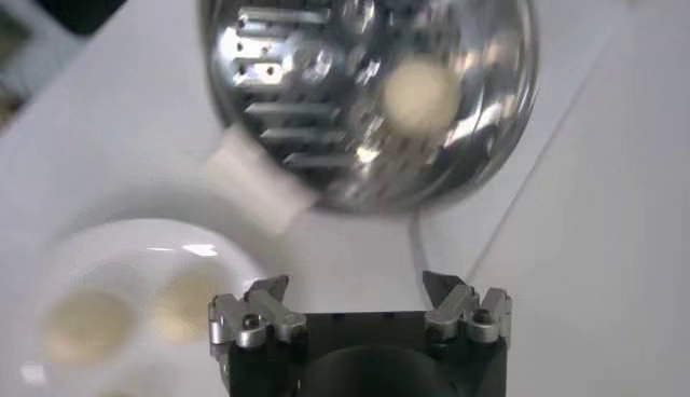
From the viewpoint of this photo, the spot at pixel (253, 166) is 27 cm away.
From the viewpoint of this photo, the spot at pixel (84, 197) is 41 cm away.
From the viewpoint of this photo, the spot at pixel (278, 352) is 14 cm away.
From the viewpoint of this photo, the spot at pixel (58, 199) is 41 cm away.
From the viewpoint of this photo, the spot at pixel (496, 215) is 56 cm away.
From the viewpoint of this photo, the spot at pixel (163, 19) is 44 cm away.
